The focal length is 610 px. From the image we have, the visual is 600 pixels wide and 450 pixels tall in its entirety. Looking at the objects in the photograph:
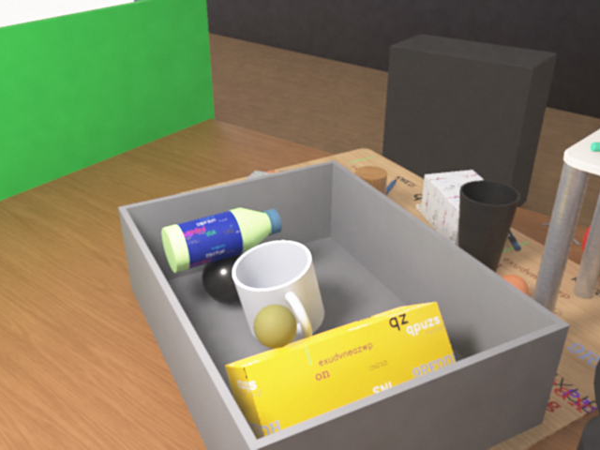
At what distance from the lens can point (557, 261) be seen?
2.085ft

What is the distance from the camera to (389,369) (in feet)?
1.854

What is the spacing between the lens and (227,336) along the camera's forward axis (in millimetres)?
700

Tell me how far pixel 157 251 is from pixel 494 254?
0.429 metres

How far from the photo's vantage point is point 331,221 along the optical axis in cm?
88.2

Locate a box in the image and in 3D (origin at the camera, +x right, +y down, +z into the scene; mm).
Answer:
(338,367), at (35, 127, 548)

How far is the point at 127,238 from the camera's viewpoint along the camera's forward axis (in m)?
0.711

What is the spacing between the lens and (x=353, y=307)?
74.9 centimetres

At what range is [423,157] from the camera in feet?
8.357

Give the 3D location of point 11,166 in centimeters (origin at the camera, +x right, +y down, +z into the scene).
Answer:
(-48.2, -9.8, 100.3)

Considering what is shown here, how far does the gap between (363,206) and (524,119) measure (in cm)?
166.2

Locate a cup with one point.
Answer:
(486, 219)

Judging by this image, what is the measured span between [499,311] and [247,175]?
23.27 inches

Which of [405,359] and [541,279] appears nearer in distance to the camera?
[405,359]

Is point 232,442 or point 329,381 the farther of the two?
point 329,381

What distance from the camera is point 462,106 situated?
2.353 meters

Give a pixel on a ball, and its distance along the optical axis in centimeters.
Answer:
(275, 326), 57.4 centimeters

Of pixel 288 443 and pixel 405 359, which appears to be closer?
pixel 288 443

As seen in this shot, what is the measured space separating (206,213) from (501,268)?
15.69 inches

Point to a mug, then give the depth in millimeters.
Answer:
(277, 272), 712 millimeters

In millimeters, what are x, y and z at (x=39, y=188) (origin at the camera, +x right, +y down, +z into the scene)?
(-452, -63, 1044)
